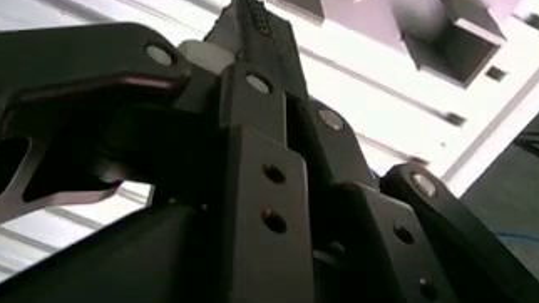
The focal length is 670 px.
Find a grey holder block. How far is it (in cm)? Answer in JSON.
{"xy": [461, 51], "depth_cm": 37.5}
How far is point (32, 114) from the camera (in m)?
0.10
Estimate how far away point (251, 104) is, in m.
0.11
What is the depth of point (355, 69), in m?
0.41
